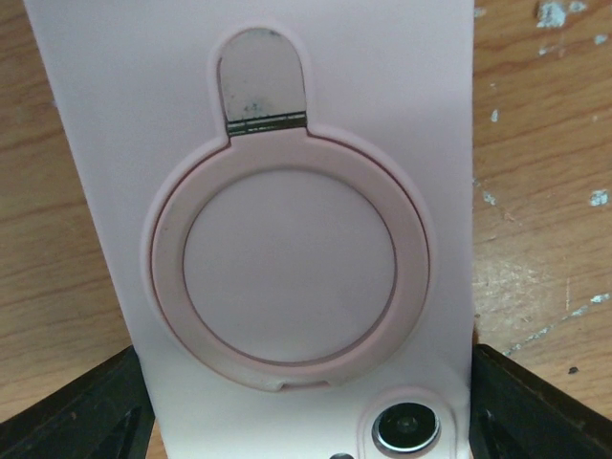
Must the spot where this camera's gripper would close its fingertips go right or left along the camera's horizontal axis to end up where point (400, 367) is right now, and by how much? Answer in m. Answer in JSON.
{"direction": "right", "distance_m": 0.020}

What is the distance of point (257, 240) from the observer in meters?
0.075

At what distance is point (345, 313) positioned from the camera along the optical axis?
0.079m

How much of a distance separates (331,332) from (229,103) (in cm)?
5.1

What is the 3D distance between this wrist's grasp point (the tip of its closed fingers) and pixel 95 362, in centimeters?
5.7

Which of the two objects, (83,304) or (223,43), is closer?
(223,43)

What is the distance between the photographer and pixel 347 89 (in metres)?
0.066

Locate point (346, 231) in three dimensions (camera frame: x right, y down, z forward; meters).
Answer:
(0.009, 0.000, 0.074)

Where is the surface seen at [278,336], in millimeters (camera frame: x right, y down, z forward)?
(-5, 23, 81)

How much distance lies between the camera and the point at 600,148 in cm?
7.9

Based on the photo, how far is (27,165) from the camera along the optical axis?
0.083 metres

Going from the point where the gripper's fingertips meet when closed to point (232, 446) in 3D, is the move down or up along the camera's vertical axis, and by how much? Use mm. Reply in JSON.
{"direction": "down", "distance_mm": 17}

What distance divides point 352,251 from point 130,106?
50mm

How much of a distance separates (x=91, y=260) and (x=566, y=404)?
10.1 cm

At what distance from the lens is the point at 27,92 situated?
0.257 ft

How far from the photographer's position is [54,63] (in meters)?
0.066

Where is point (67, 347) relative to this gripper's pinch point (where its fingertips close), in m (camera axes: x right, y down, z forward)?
(-0.064, -0.004, 0.003)

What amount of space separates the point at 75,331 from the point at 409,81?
9.9 centimetres

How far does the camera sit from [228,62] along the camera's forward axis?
0.064 metres

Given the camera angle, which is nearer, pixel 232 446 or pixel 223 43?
pixel 223 43

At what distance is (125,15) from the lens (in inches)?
2.48

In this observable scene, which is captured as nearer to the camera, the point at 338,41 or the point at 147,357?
the point at 338,41

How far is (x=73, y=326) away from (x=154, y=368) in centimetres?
2.9

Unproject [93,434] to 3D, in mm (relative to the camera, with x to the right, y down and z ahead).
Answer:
(-35, 34, 62)

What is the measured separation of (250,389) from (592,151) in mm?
91
